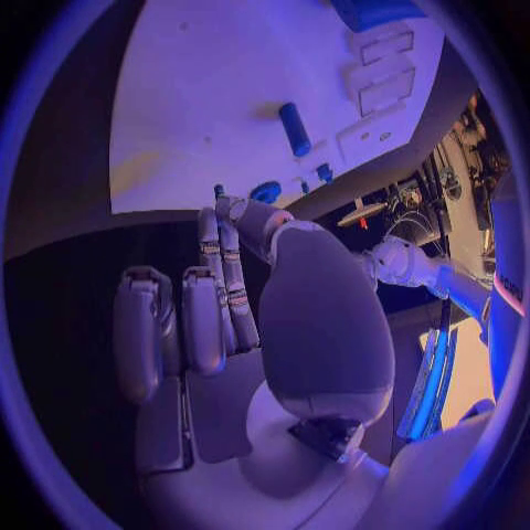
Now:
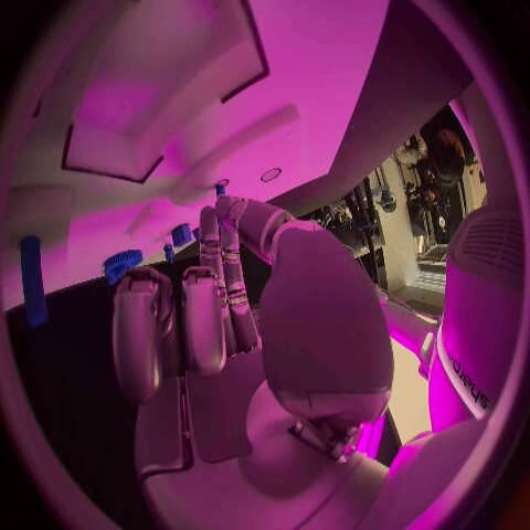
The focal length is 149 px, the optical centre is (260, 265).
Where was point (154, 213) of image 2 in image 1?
[323, 145]
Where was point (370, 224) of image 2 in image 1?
[438, 198]
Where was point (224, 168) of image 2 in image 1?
[370, 126]
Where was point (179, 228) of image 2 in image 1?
[324, 165]
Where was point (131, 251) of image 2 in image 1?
[278, 182]
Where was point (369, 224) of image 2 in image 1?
[437, 198]
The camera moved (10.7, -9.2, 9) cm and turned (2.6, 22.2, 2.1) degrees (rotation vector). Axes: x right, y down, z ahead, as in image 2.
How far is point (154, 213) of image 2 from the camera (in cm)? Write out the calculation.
Same point in image 1: (323, 145)
Lens distortion: too large to triangulate
Depth by eye ≈ 11.2 cm
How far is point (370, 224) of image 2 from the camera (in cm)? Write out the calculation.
Same point in image 1: (438, 198)
Lens distortion: too large to triangulate
Depth by eye ≈ 49.2 cm
